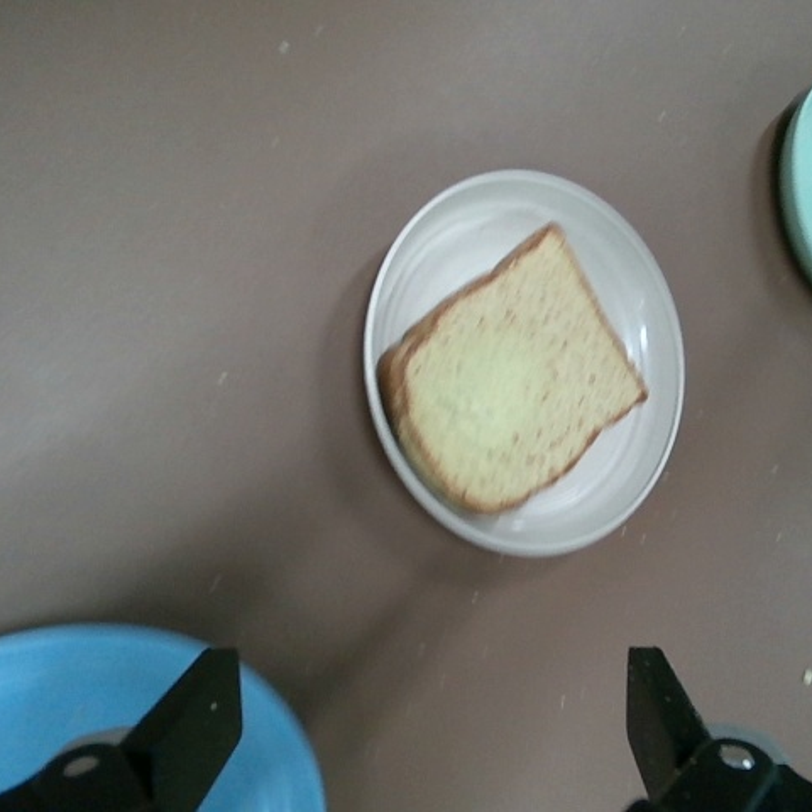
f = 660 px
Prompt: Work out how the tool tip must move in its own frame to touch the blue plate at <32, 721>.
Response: 154 mm to the left, 58 mm down, 71 mm forward

